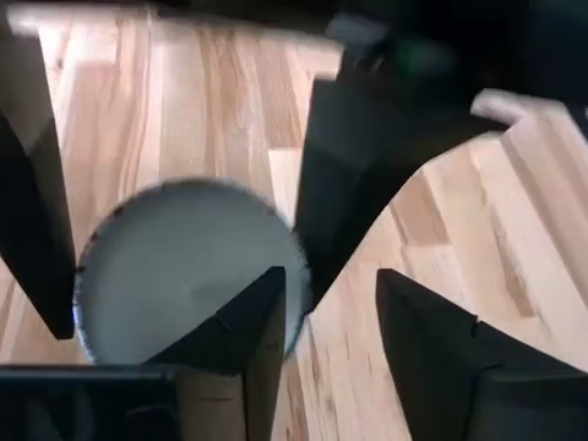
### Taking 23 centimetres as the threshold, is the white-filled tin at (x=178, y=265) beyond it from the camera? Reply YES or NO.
NO.

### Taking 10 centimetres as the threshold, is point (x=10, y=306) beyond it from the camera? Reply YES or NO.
YES.

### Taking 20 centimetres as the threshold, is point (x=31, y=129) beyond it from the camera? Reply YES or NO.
NO.

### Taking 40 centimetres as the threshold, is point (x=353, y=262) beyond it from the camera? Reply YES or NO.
NO.

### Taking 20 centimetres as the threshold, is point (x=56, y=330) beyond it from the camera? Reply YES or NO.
NO.

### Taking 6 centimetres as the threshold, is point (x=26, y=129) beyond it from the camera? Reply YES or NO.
YES.

